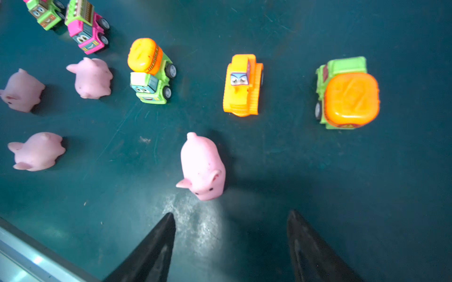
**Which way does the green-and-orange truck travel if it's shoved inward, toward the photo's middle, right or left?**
left

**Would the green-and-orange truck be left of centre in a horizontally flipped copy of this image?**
yes

